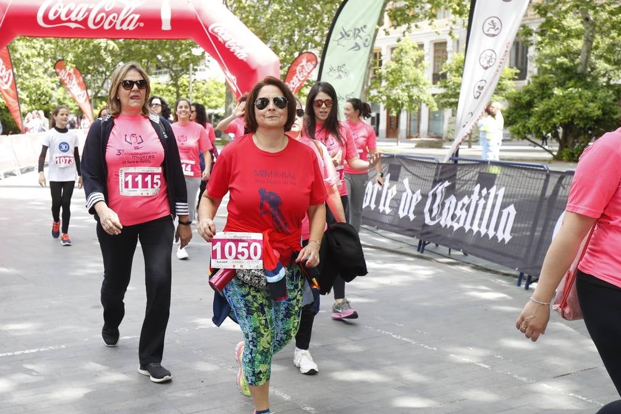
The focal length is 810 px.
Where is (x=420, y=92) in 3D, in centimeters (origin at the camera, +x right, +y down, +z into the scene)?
(693, -724, 5166)

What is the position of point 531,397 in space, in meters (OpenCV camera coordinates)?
(1.35, 1.16, 5.02)

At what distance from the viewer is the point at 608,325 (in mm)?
2948

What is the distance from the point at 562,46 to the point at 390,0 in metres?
6.78

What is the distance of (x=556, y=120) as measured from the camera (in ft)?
89.5

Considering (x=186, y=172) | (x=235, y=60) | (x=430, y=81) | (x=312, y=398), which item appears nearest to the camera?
(x=312, y=398)

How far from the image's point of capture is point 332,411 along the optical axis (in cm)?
470

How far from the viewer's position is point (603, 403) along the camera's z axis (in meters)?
4.91

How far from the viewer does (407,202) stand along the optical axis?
1112 centimetres

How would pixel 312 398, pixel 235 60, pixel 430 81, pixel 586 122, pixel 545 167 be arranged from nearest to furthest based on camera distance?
pixel 312 398
pixel 545 167
pixel 235 60
pixel 586 122
pixel 430 81

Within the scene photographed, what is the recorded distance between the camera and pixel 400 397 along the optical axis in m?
4.96

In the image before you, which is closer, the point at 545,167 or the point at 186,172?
the point at 545,167

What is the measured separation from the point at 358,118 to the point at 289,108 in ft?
12.5

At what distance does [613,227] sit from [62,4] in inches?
548

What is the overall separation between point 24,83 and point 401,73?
73.6 ft

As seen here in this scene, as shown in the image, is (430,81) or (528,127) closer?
(528,127)

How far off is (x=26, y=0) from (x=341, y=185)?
1034 centimetres

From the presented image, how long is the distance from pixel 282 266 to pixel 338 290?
2.89 m

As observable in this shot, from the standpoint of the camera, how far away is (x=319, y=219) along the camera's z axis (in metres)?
4.38

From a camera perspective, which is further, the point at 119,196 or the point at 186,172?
the point at 186,172

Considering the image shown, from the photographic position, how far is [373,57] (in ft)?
179

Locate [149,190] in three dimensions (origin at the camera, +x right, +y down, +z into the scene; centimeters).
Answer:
(-106, -11, 532)

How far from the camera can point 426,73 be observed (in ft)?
200
